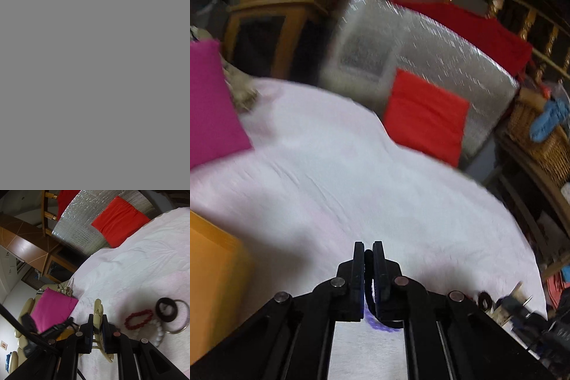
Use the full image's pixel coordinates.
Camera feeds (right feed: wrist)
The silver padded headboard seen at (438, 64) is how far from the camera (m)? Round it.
0.68
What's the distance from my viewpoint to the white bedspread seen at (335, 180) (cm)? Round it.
33
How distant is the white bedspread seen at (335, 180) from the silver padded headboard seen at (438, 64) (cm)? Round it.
78
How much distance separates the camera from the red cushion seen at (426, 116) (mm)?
706
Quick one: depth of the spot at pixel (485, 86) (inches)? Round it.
28
